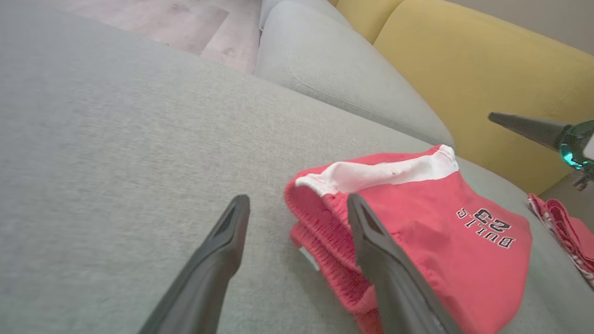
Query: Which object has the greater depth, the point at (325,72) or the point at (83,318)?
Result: Ranking the point at (325,72) and the point at (83,318) by depth, the farther comes out as the point at (325,72).
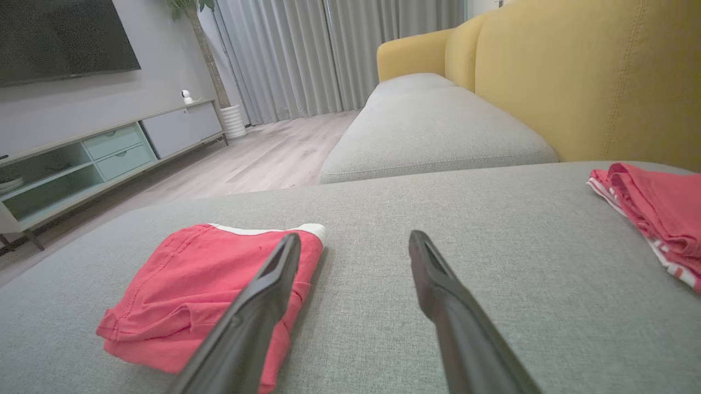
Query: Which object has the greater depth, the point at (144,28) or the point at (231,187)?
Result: Ranking the point at (144,28) and the point at (231,187) by depth, the farther comes out as the point at (144,28).
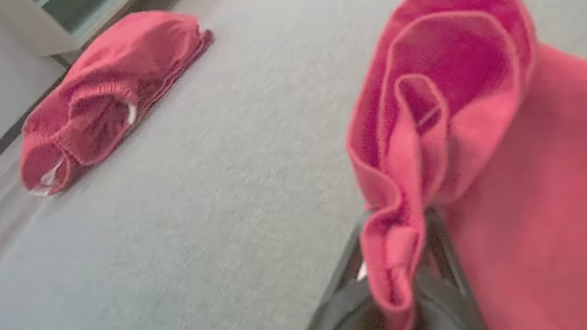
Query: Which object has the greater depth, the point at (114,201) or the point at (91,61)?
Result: Ranking the point at (114,201) and the point at (91,61) by depth, the farther comes out as the point at (91,61).
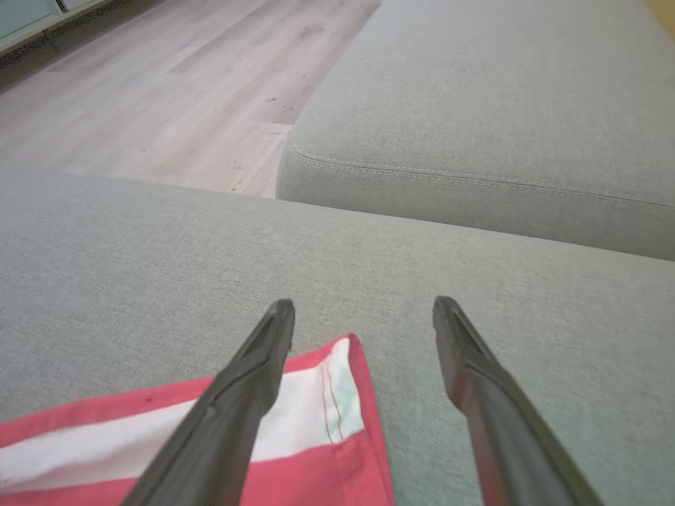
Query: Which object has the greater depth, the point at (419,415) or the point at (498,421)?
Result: Ranking the point at (419,415) and the point at (498,421) by depth, the farther comes out as the point at (419,415).
